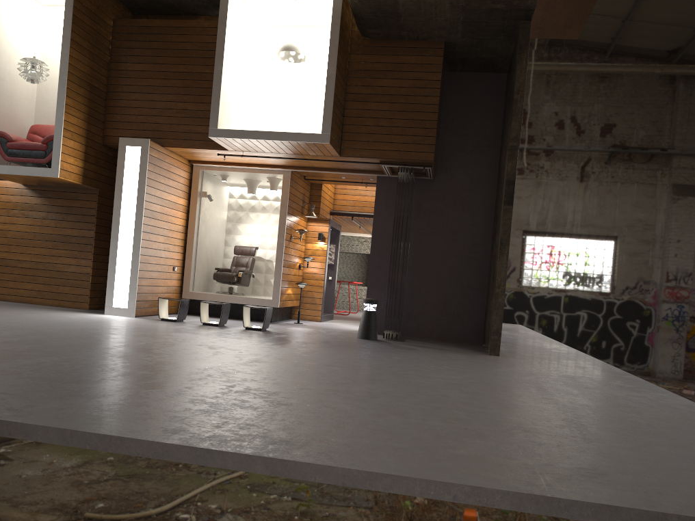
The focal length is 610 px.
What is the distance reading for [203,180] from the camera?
1243 centimetres

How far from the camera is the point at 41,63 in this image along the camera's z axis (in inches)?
412

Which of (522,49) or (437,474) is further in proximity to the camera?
(522,49)

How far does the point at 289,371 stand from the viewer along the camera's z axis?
588cm

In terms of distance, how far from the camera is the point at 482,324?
37.0 ft

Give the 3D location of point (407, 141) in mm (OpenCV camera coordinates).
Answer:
(1005, -1999, 10282)

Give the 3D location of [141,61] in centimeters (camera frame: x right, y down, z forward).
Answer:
(-372, -360, 1116)

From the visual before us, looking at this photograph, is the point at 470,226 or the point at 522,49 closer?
the point at 522,49

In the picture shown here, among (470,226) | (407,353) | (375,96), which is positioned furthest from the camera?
(470,226)

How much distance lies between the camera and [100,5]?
10.9 metres

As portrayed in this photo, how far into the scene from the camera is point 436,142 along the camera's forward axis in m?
10.7

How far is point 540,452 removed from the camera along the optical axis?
3.57m

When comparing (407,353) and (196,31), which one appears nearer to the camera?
(407,353)

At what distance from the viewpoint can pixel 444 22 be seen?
957 cm

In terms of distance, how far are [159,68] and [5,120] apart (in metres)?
2.82

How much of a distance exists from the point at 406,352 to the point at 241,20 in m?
6.33

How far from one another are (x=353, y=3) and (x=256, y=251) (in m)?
5.77

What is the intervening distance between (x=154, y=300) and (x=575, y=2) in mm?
10954

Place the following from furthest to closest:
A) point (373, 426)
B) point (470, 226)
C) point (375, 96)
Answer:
point (470, 226) > point (375, 96) > point (373, 426)

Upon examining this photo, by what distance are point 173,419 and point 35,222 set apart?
365 inches

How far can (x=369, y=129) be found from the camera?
10.4 metres

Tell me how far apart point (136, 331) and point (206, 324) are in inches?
76.3

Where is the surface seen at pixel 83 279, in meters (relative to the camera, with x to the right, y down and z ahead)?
(-4.85, 0.35, 11.14)
